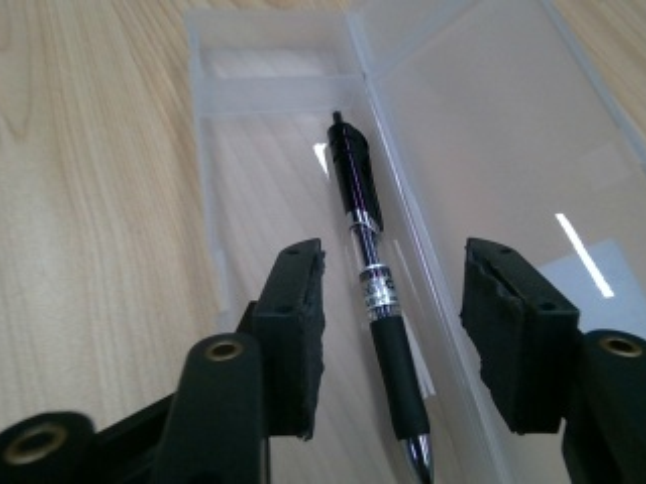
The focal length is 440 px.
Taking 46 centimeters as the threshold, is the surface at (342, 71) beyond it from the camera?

No.

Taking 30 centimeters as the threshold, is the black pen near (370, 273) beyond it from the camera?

No.

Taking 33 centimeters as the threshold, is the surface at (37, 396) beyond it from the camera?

No.

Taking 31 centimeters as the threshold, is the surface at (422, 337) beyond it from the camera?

No.

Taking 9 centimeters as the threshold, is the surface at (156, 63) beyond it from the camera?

Yes.

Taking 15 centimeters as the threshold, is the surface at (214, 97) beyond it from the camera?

Yes.

